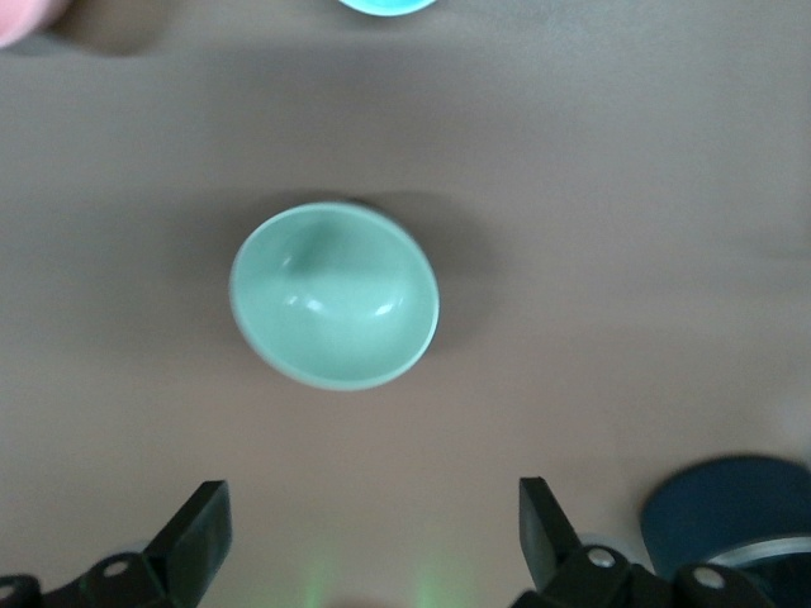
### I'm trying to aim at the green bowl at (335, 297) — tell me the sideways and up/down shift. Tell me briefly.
About 4.2 cm left and 4.3 cm up.

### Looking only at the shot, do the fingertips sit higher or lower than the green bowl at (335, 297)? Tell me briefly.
In the shot, the fingertips appear lower than the green bowl at (335, 297).

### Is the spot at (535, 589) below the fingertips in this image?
Yes.

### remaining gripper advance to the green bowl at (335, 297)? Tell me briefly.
Roughly 20.6 cm.

